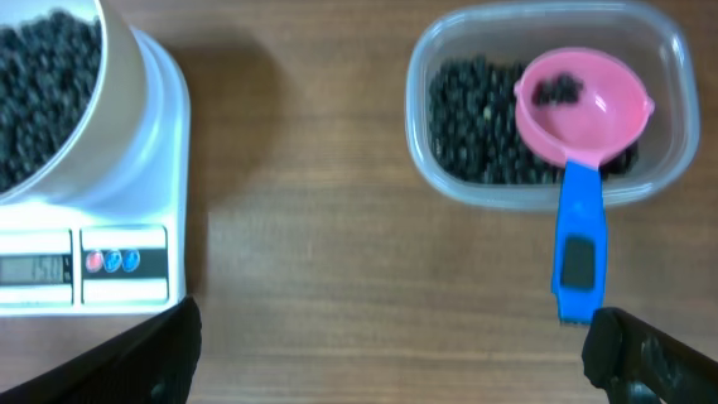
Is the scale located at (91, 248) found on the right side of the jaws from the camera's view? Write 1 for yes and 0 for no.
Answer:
0
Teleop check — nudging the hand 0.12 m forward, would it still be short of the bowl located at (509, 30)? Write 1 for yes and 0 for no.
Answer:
1
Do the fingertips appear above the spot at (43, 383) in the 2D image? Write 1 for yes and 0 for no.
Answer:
1.
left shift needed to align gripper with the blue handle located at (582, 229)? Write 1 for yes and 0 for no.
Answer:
0
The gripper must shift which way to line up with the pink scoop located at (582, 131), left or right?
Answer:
Pretty sure it's right.
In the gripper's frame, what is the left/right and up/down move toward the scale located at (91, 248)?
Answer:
Move the gripper 9 in to the left and 4 in down.
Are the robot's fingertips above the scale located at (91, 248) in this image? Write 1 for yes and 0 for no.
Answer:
0.
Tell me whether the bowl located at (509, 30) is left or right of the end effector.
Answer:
Right, as far as I can tell.
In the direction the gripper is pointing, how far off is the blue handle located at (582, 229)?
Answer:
It's 4 in.
